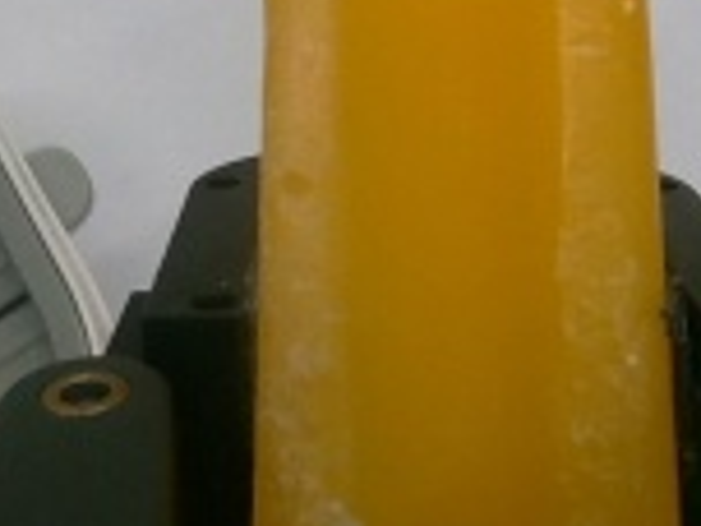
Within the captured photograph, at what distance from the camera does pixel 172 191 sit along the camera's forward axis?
252mm

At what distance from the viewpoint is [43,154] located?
206 mm

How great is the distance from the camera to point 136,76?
262 mm

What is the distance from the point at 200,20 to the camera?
26.8 cm

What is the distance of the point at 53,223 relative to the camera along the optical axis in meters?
0.20

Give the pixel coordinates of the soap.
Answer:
(458, 242)

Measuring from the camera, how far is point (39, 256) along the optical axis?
191 mm

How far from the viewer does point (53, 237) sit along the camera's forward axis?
0.19 meters
